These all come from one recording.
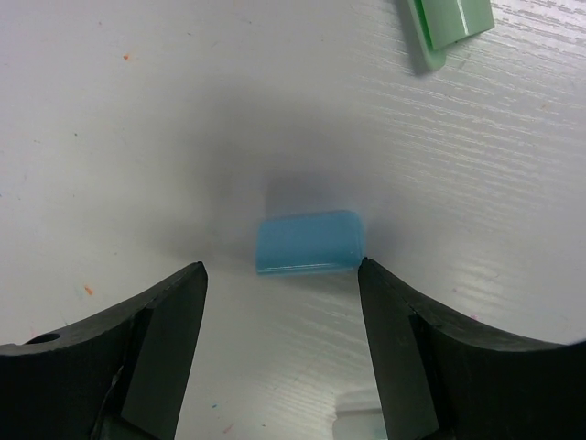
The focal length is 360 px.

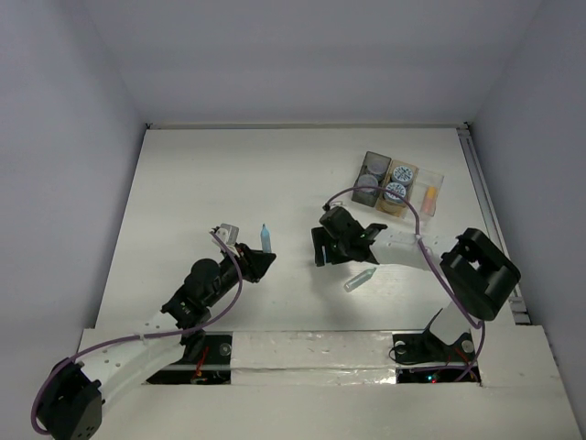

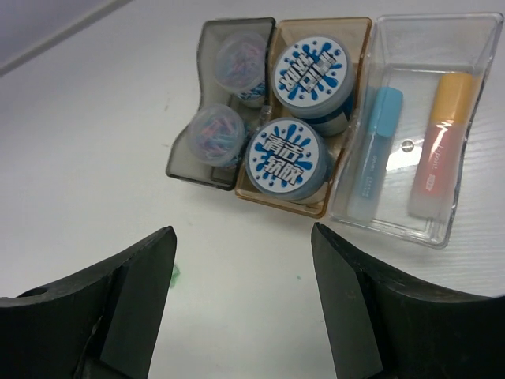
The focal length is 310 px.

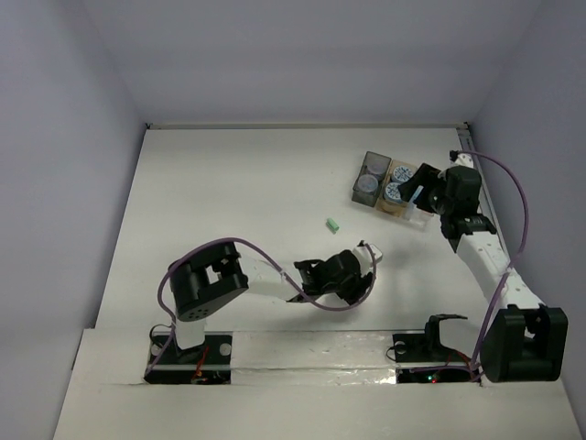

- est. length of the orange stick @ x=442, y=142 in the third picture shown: 12 cm
